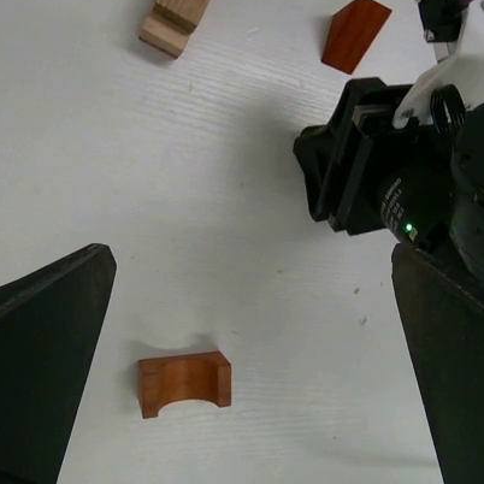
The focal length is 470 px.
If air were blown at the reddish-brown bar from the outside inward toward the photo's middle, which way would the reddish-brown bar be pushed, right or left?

left

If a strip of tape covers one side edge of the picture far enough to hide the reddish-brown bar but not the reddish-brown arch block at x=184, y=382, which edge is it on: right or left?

right

